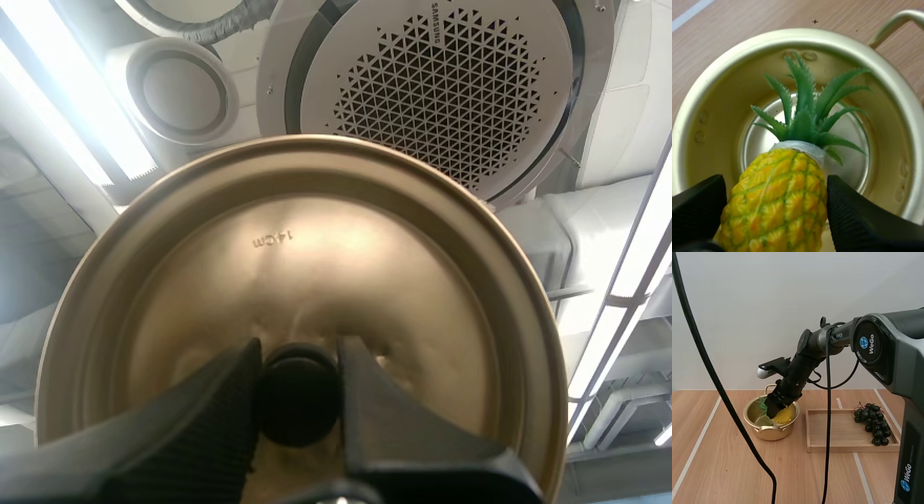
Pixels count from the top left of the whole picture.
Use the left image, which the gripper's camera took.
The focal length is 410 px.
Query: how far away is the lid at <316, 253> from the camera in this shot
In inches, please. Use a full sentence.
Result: The estimated depth of the lid at <316, 253> from the camera is 6.1 in.
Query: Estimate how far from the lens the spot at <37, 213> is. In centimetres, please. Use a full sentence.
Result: In this image, the depth of the spot at <37, 213> is roughly 190.1 cm.
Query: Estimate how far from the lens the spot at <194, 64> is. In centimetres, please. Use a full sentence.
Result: From where the picture was taken, the spot at <194, 64> is about 109.8 cm away.
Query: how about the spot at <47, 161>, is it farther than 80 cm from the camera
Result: Yes.
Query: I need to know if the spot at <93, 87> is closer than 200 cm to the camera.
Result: Yes.
